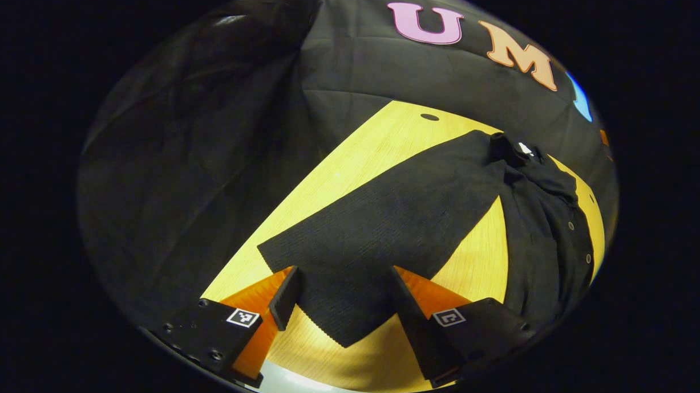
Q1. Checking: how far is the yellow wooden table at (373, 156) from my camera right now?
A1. Approx. 0.24 m.

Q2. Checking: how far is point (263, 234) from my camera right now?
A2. Approx. 0.15 m.

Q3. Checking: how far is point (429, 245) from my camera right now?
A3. Approx. 0.14 m.

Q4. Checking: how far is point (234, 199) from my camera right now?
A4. Approx. 0.47 m.

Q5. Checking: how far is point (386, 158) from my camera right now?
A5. Approx. 0.24 m.

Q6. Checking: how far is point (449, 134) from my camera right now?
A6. Approx. 0.32 m.

